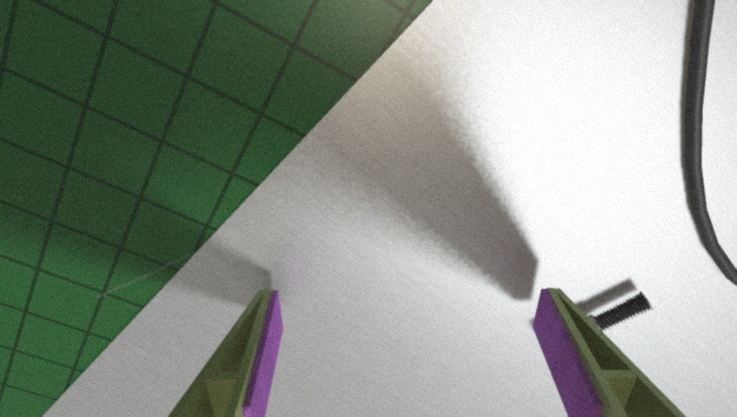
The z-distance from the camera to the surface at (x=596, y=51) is 10.2 cm.
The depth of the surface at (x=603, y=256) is 13.0 cm.
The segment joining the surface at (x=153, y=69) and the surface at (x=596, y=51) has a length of 9.3 cm.
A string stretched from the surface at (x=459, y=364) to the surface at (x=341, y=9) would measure 10.8 cm.
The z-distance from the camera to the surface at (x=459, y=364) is 15.0 cm.
